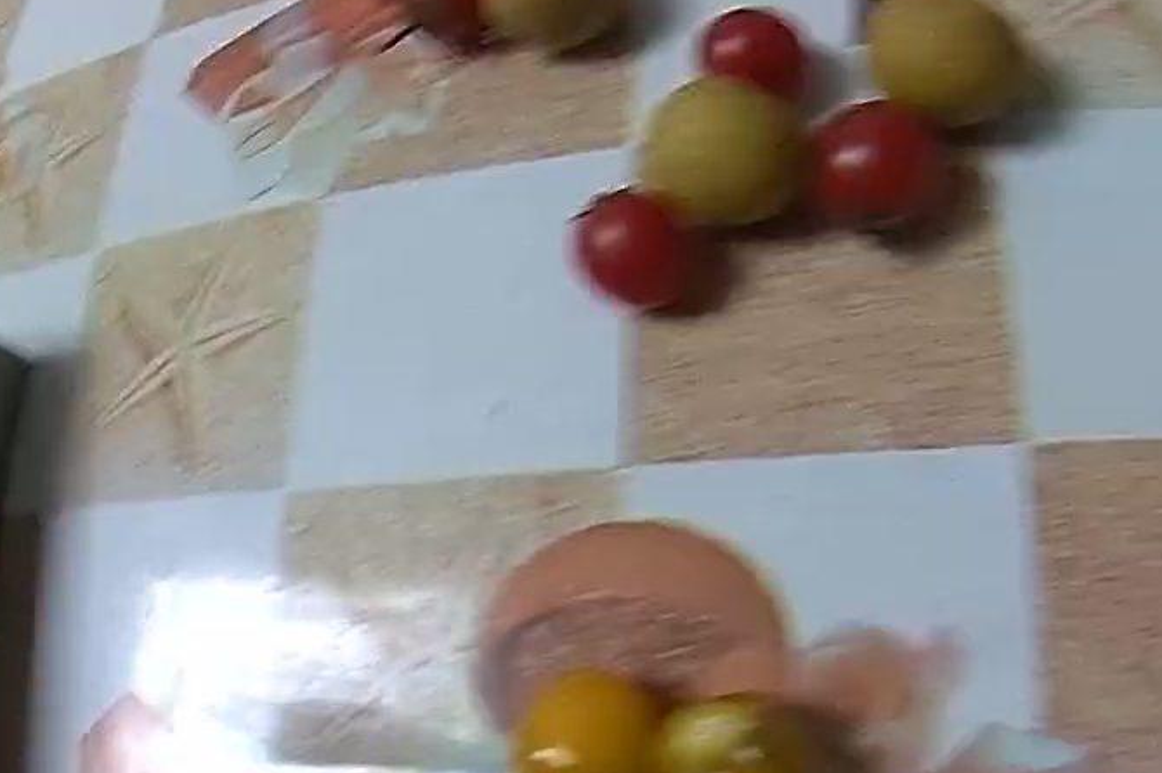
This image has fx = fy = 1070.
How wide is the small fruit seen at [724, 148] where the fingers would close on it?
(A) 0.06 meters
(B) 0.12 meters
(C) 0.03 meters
C

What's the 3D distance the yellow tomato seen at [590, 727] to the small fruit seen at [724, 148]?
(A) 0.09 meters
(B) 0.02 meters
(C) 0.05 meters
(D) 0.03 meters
A

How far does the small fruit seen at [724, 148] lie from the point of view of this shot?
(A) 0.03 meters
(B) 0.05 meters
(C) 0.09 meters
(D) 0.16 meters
D

